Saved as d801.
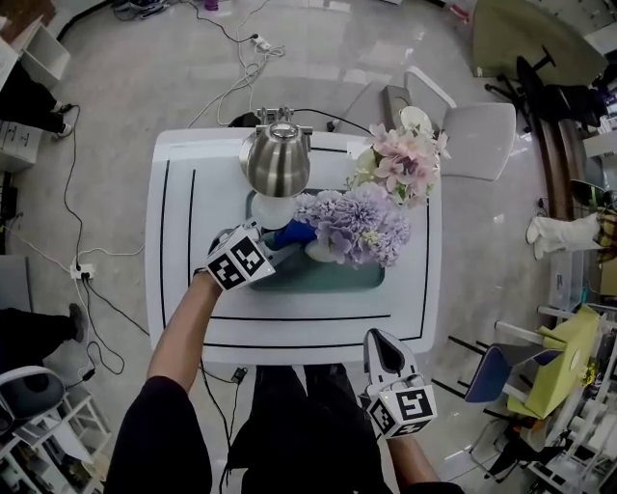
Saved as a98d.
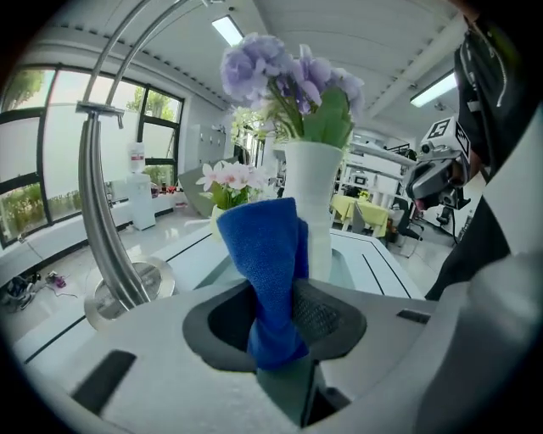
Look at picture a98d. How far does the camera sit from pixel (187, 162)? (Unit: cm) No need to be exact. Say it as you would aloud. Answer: Two hundred thirty-six centimetres
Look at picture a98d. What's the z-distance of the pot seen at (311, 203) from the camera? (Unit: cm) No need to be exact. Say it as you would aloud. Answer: Eleven centimetres
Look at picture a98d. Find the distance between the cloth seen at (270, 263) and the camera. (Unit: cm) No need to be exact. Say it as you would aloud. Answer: Eight centimetres
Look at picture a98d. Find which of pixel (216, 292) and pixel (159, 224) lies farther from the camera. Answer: Pixel (159, 224)
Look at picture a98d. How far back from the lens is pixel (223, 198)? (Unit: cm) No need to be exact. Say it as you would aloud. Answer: Twenty-eight centimetres
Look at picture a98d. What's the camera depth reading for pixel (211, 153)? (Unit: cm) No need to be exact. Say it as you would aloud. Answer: Two hundred sixty-two centimetres
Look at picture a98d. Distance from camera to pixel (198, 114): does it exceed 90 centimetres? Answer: Yes
